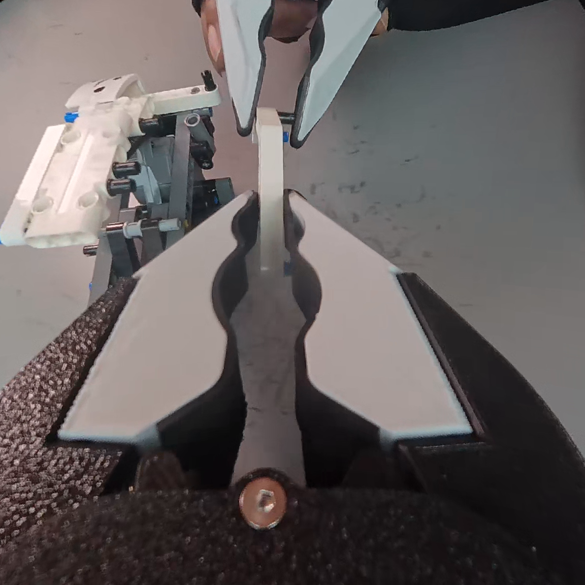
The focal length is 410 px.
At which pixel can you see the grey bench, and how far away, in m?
(454, 174), 0.215 m

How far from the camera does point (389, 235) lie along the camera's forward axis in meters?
0.207

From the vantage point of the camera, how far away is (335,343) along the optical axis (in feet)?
0.267

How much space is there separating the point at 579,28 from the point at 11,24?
49.6 cm

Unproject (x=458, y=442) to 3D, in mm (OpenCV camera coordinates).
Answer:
(25, 22, 68)

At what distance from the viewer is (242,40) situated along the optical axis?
14.7 cm

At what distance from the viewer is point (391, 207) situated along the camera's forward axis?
0.700 ft

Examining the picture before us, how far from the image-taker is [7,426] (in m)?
0.066

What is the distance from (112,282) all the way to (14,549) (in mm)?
137

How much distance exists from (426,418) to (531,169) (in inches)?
7.56

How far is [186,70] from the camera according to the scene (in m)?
0.294

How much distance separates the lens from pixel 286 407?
181 mm

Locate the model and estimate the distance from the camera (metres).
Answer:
[110, 174], 0.132 metres

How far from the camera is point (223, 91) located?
278 millimetres

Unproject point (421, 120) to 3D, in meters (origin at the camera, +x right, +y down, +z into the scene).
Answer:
(0.077, -0.104, 0.235)
